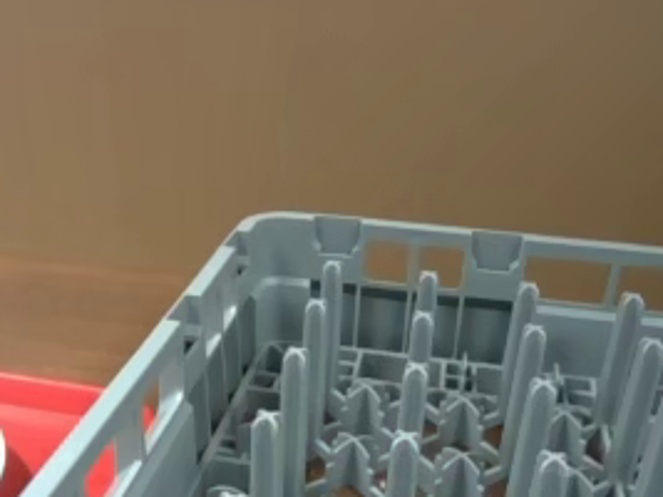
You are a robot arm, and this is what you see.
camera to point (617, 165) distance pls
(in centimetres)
58.5 centimetres.
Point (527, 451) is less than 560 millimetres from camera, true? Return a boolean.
True
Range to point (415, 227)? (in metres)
0.483 metres.
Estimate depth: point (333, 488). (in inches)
14.9 inches.
